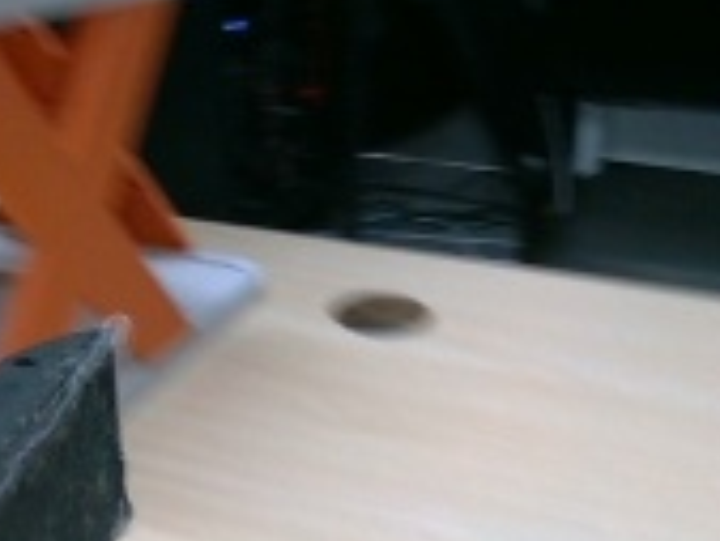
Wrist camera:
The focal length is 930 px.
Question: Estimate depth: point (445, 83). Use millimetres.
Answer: 2411 millimetres.

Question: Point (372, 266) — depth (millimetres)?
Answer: 524 millimetres.

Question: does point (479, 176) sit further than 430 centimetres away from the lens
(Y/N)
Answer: N.

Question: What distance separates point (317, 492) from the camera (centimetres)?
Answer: 32.9 centimetres.

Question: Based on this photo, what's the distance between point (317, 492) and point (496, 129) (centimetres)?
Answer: 215.7 centimetres.

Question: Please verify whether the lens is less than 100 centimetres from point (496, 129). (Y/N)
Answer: N.

